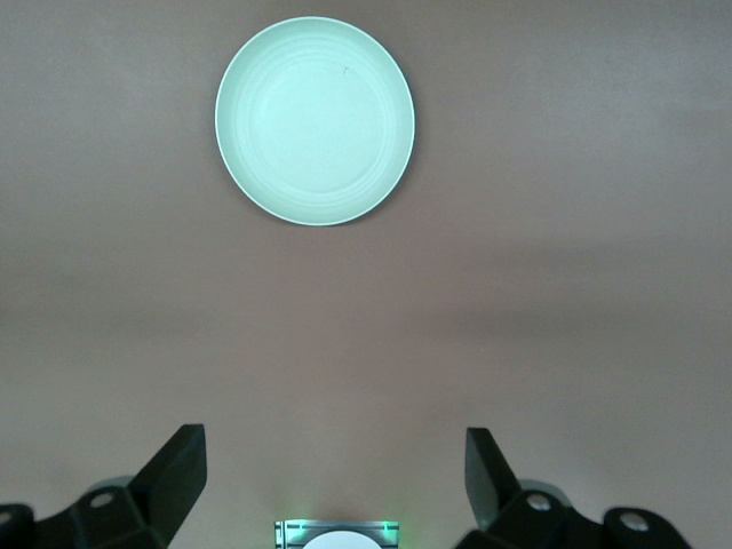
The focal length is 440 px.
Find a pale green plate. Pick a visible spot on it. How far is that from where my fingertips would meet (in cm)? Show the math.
Where the fingertips would meet: at (339, 437), depth ≈ 16.4 cm
Pale green plate: at (316, 109), depth ≈ 51.4 cm
Ahead = object depth − fingertip depth = 51.4 − 16.4 = 35.0 cm
Right of the fingertips ≈ -5.1 cm
Down from the fingertips ≈ -25.4 cm
Straight-line distance = √(ahead² + right² + down²) = √(35.0² + (-5.1)² + (-25.4)²) = 43.5 cm
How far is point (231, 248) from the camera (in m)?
0.564
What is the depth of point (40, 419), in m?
0.627
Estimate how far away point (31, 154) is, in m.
0.529
